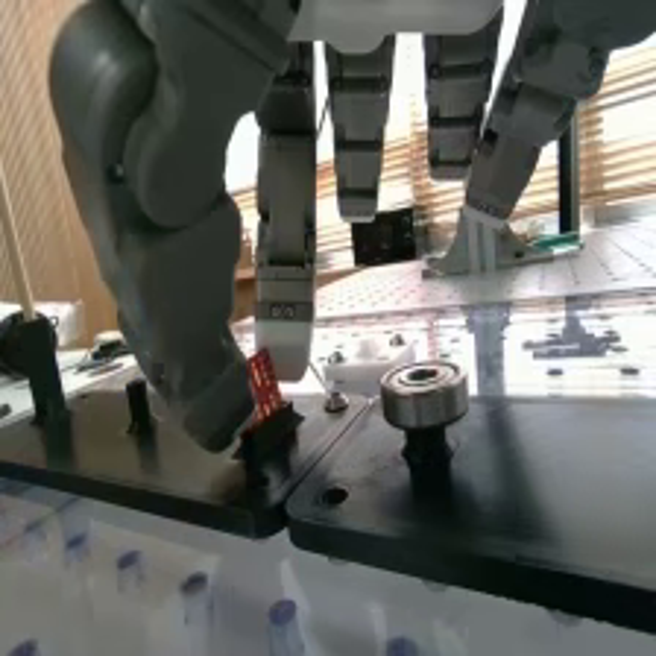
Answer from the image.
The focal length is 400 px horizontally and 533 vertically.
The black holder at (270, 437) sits 13.7 centimeters from the camera.
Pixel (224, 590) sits 9.1 centimeters from the camera.
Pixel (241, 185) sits 336.1 centimeters from the camera.
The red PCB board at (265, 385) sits 14.4 centimeters from the camera.
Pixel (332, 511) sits 9.8 centimeters from the camera.
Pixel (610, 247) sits 44.4 centimeters from the camera.
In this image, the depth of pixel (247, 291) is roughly 326.4 centimeters.
